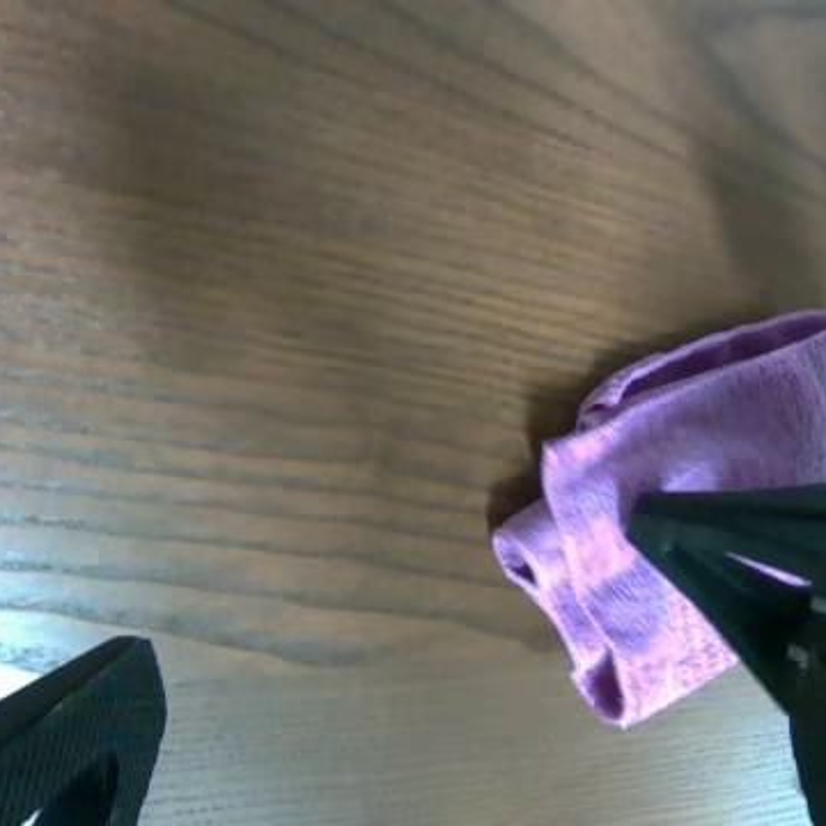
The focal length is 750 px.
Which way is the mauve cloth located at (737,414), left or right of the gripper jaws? right
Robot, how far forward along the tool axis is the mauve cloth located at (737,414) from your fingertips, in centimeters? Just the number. 17.7
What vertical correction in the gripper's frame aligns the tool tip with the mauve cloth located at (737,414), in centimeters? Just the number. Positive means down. 4.9
